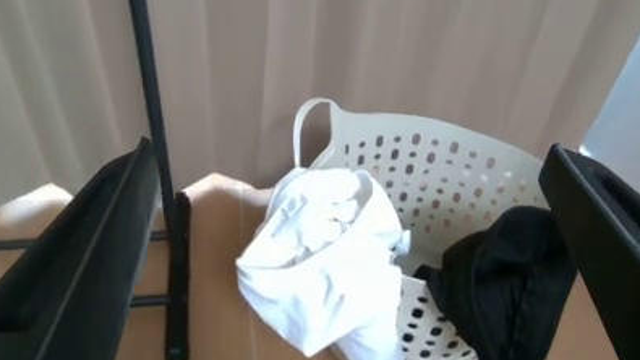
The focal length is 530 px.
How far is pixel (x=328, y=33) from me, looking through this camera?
About 102 cm from the camera.
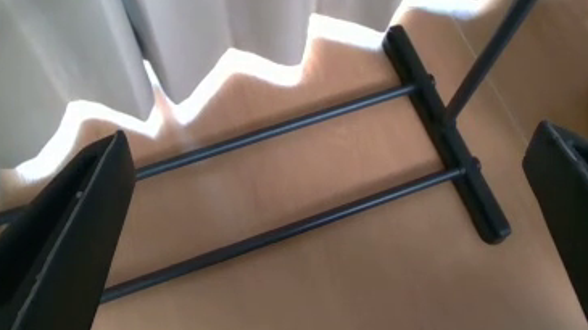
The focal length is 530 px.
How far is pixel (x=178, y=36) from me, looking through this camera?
About 74 cm from the camera.
